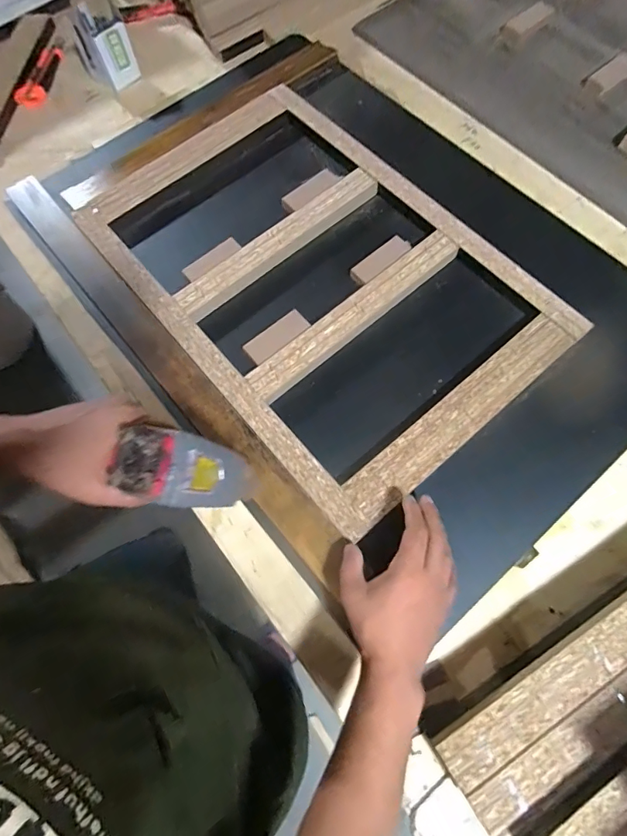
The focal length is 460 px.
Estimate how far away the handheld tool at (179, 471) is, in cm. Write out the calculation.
Edges: (114, 449), (248, 494)
Physical span across the view ≈ 10.4 cm
Span in pixels = √((248 - 114)² + (494 - 449)²) = 141 px
Distance = focal length × physical span / span in pixels = 460 × 10.4 / 141 = 33.9 cm
